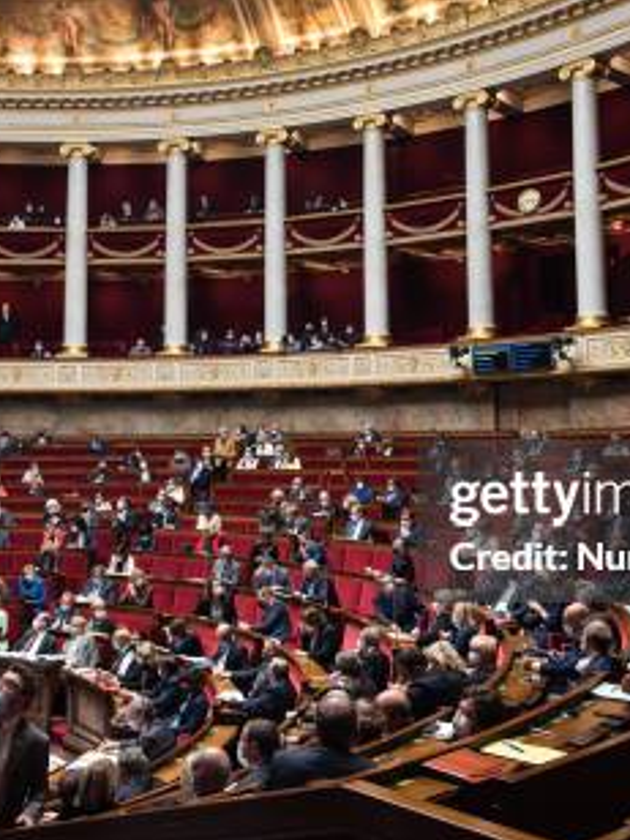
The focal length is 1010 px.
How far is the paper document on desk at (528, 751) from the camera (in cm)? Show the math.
Edge pixels: (480, 750), (566, 754)
Physical size ≈ 40.2 cm
Size in pixels = √((566 - 480)² + (754 - 750)²) = 86 px
Distance from the camera = focal length · physical size / size in pixels = 1010 · 40.2 / 86 = 472.1 cm
